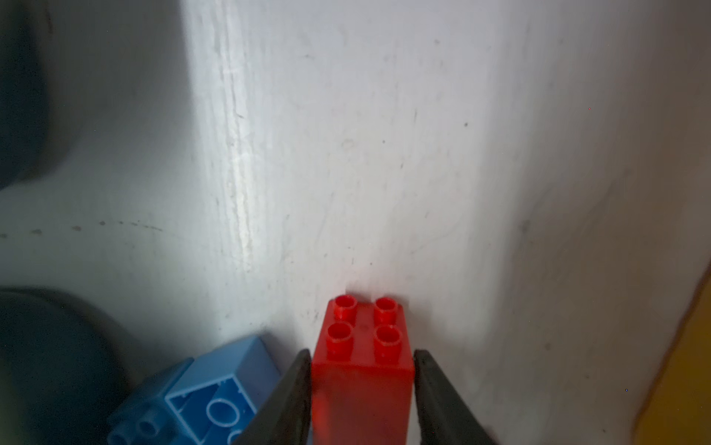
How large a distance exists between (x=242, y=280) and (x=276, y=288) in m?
0.01

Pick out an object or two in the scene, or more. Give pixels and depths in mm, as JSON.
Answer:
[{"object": "red lego", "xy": [361, 366], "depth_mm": 76}]

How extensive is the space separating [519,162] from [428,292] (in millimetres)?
57

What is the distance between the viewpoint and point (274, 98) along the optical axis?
86mm

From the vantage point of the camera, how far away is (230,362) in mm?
99

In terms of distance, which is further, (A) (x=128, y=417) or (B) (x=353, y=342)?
(A) (x=128, y=417)

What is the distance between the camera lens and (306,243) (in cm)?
10.0

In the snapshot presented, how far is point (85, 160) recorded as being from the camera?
95 millimetres

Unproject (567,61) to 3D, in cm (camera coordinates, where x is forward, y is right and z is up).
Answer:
(8.0, 6.7, 4.8)

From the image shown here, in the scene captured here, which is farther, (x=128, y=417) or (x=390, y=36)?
(x=128, y=417)

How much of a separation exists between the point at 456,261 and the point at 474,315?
25 mm

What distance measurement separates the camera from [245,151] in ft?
0.30

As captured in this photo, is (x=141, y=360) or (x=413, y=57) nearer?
(x=413, y=57)

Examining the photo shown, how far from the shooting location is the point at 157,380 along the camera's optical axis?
0.376 ft

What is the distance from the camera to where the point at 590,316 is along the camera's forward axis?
103 millimetres

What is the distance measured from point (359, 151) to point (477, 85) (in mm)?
44

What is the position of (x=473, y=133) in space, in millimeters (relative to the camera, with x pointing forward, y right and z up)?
(86, 40, 28)

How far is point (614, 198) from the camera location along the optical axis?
0.09 metres
